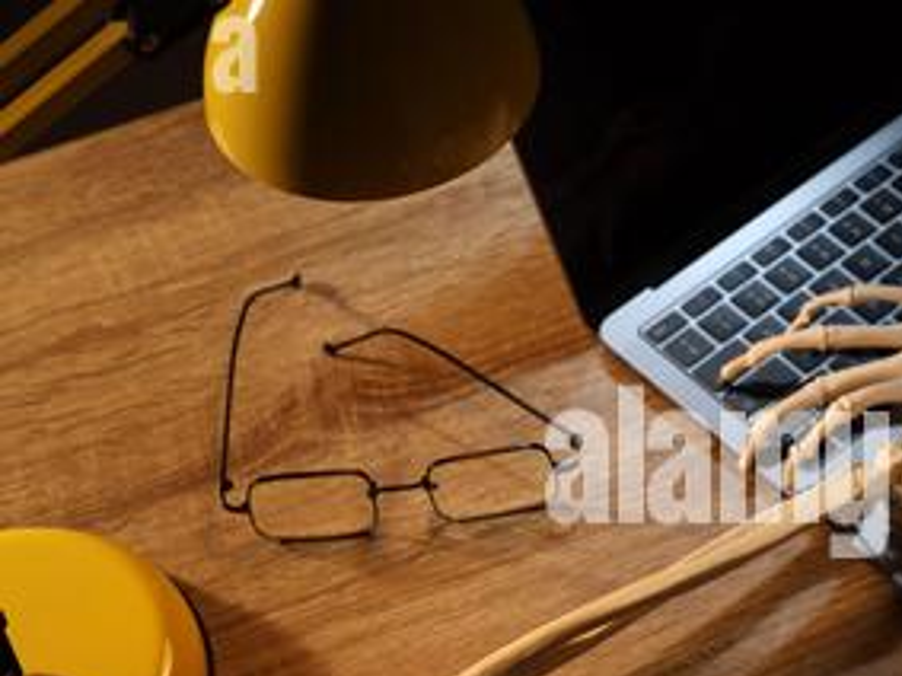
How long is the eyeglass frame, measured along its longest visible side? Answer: about 13 cm
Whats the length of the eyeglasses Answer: about 13 cm
